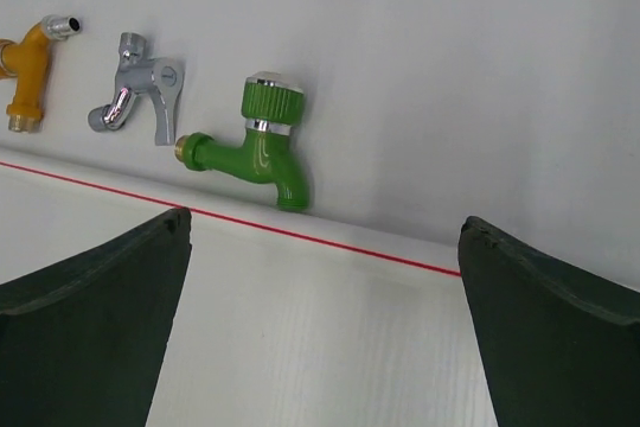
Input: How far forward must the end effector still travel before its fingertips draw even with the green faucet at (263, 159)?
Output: 4.3 in.
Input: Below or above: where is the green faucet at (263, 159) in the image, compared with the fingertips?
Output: Above.
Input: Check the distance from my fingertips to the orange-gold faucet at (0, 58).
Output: 16.7 in.
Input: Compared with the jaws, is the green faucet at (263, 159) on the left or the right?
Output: Left.
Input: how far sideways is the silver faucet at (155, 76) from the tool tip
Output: 5.0 in to the left.
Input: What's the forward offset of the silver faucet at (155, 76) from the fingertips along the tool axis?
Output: 7.4 in.
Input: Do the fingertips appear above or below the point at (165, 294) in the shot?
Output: Above.
